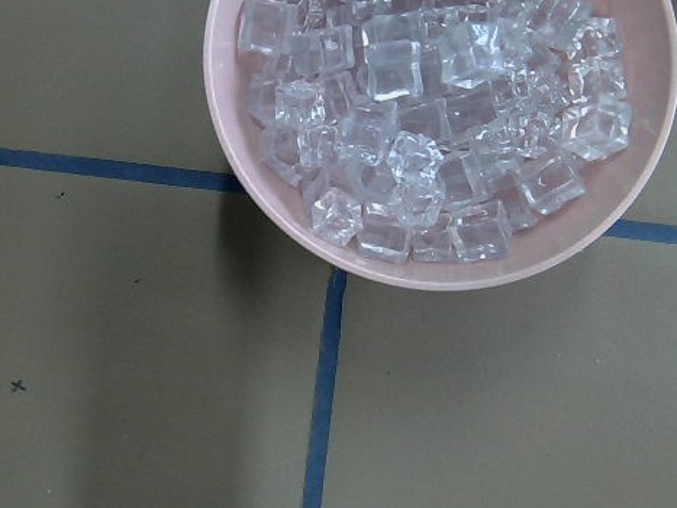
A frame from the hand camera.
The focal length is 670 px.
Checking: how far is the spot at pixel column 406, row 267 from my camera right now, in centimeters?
30cm
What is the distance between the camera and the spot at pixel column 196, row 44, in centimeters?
37cm
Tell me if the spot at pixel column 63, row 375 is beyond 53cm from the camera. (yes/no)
no
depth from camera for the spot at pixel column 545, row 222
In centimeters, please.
31cm
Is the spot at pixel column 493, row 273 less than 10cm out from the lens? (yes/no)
no
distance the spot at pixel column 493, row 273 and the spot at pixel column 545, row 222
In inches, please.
2in
